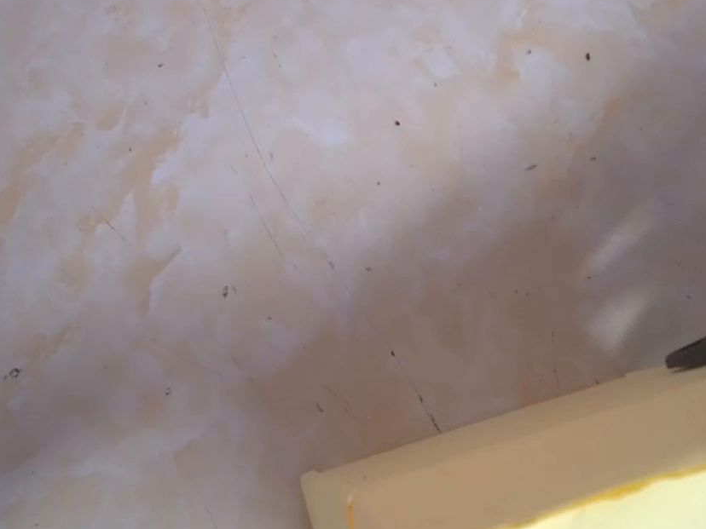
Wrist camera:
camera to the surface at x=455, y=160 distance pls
26.4 centimeters

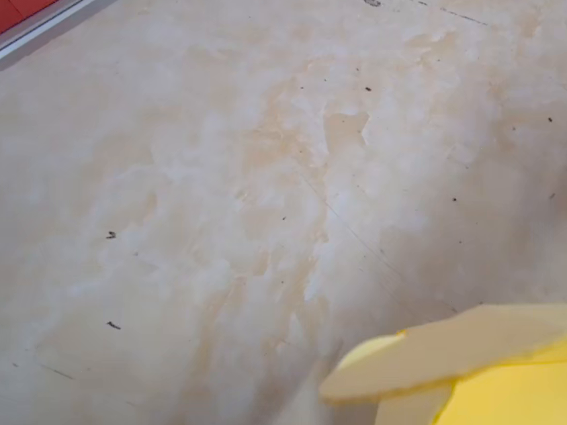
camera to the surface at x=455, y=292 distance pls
22.8 centimeters

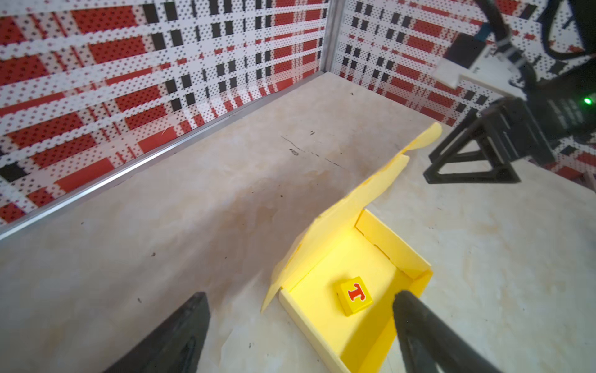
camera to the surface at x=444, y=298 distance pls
27.1 centimeters

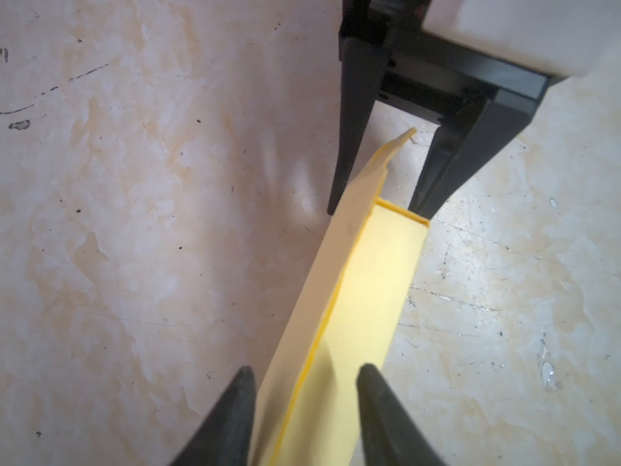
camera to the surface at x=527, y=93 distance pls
11.0 centimeters

